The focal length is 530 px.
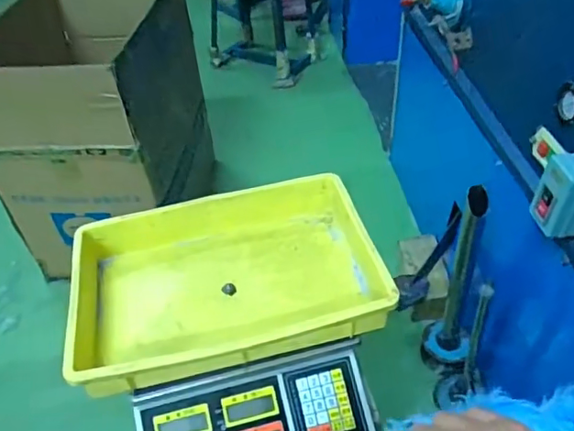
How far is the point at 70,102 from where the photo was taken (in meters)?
1.085

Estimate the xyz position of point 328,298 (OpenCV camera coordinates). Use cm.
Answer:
(5.1, 10.1, 64.9)

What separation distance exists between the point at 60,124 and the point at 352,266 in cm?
74.3

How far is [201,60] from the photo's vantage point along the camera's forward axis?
215.6 cm

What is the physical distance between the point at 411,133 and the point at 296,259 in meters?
0.922

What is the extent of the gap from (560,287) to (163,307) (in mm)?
633

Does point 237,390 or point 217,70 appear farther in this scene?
point 217,70

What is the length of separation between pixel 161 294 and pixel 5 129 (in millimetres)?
675

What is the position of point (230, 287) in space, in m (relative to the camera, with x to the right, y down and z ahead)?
(-0.071, 0.090, 0.667)

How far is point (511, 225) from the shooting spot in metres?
0.948

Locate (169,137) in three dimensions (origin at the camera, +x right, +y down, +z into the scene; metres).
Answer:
(-0.276, -0.184, 1.246)

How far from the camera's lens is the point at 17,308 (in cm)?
127.7

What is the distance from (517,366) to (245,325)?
0.603m

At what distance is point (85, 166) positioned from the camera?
1.106 meters

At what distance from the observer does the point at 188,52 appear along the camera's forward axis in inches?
52.53

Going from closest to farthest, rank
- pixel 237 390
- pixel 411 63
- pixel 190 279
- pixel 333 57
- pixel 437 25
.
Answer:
pixel 237 390 < pixel 190 279 < pixel 437 25 < pixel 411 63 < pixel 333 57

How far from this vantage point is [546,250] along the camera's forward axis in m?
0.880

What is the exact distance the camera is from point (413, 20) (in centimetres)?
128.4

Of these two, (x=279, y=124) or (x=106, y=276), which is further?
(x=279, y=124)

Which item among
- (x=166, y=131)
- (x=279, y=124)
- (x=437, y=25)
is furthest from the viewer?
(x=279, y=124)

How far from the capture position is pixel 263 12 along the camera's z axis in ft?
7.574

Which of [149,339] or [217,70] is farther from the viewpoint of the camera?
[217,70]

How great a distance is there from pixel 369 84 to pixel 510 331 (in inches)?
56.40
